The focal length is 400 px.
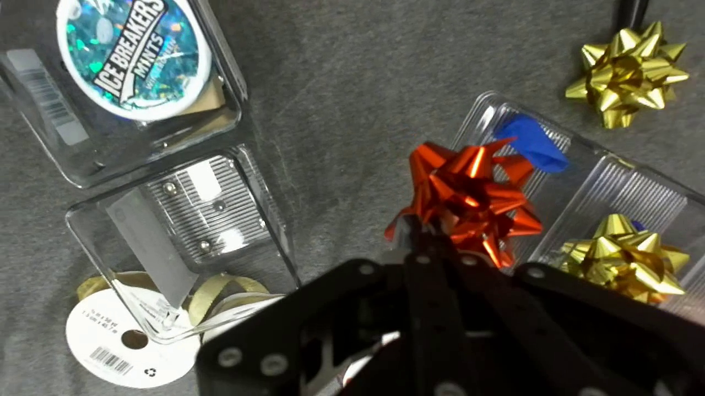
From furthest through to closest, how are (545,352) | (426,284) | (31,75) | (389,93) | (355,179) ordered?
1. (355,179)
2. (389,93)
3. (31,75)
4. (426,284)
5. (545,352)

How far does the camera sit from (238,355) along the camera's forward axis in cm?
8.6

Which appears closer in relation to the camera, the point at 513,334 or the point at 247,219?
the point at 513,334

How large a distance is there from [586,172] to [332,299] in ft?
0.89

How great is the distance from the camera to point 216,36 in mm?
216

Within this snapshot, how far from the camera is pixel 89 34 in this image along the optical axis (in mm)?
209

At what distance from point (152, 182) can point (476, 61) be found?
0.24 metres

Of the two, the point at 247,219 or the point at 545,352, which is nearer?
the point at 545,352

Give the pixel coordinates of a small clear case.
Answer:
[253,181]

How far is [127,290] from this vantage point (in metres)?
0.30

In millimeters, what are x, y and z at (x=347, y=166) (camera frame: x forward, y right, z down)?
(299, -3, -25)

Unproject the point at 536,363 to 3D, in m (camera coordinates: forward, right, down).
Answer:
(0.078, 0.036, 0.032)

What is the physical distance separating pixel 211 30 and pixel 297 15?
6.7cm

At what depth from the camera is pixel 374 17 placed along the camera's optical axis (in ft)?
0.86

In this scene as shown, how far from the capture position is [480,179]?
6.36 inches

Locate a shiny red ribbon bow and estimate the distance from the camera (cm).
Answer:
[473,192], 15.9 cm

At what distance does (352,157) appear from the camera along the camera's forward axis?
0.30 m

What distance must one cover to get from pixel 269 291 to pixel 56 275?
6.34 inches

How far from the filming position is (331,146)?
29.3 cm
